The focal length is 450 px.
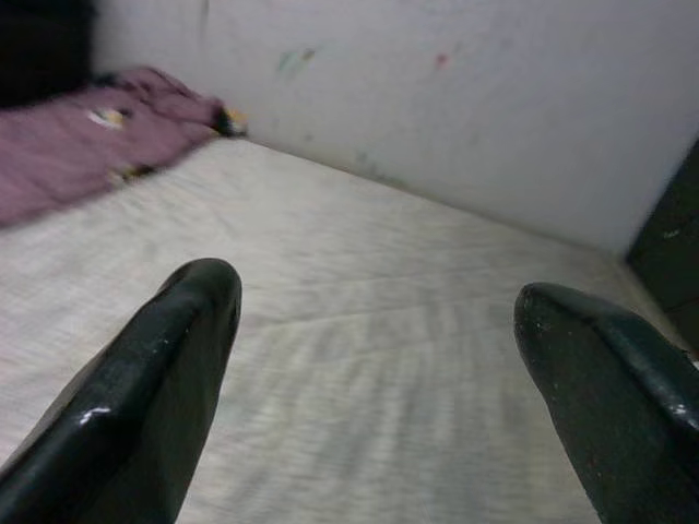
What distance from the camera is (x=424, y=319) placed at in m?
0.82

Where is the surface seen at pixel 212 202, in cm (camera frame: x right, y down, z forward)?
(-32.3, -13.2, 101.7)

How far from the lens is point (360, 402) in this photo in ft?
2.01

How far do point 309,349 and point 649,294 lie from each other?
0.93m

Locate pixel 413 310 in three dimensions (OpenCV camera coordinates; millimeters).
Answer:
(113, 95, 837)

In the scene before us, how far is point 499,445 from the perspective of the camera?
0.61m

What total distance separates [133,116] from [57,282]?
29.76 inches

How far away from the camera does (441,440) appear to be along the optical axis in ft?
1.94

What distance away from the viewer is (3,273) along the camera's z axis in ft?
2.19

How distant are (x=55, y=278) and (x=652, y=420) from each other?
0.80m

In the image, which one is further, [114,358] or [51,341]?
[51,341]

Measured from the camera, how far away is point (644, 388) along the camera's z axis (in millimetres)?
63

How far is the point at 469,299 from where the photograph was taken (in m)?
0.92

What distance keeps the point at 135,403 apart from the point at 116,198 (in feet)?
3.31

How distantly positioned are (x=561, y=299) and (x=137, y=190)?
1.05 metres

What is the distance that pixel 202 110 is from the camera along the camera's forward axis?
1348mm

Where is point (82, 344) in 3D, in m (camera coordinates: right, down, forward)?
(-0.357, 0.111, 0.583)

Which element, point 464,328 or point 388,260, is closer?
point 464,328

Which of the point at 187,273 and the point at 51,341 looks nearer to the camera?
the point at 187,273

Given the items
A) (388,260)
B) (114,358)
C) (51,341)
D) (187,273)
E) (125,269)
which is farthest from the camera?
(388,260)

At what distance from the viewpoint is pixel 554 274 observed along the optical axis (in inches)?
44.30

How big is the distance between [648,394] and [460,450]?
579 millimetres

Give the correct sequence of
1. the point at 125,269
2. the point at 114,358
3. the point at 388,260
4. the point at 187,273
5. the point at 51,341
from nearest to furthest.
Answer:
the point at 114,358
the point at 187,273
the point at 51,341
the point at 125,269
the point at 388,260
